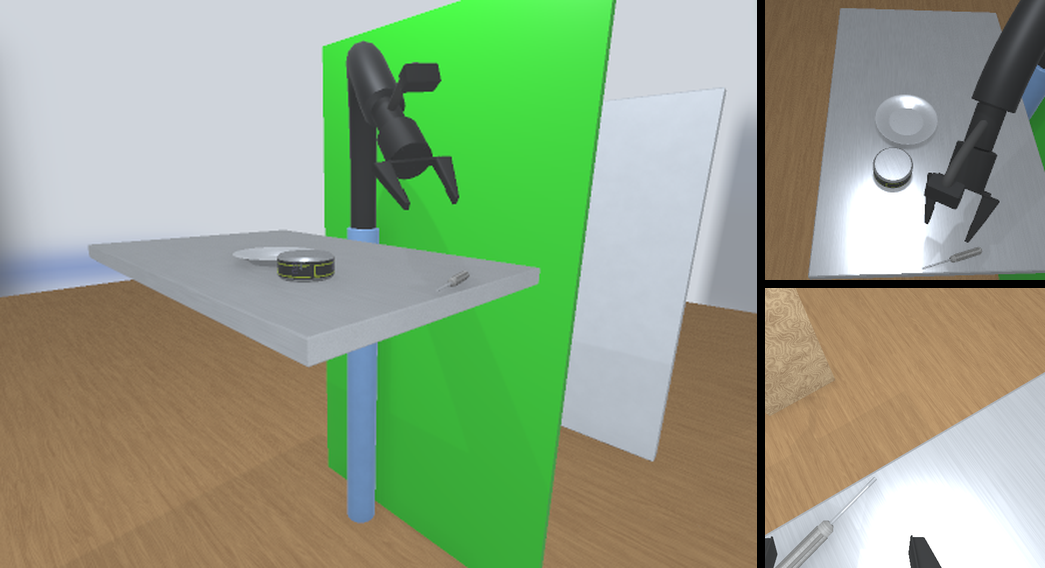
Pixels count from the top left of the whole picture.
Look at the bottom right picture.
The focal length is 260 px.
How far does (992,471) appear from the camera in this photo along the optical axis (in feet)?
0.832

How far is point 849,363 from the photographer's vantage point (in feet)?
4.354

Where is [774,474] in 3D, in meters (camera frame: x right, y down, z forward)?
(-0.595, 0.212, 1.133)

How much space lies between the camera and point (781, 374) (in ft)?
3.364

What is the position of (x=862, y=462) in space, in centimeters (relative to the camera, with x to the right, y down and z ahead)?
(-19.0, 15.2, 116.9)

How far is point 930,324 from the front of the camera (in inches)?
55.64

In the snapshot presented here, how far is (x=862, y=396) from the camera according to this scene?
50.01 inches

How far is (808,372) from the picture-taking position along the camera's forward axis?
1118 millimetres

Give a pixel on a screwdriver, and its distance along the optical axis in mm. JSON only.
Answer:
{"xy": [816, 537], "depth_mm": 216}

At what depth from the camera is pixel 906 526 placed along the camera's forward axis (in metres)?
0.235

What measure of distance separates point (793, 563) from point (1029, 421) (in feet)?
0.808

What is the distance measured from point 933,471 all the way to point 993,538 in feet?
0.237

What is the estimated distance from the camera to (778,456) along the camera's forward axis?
1.160 metres
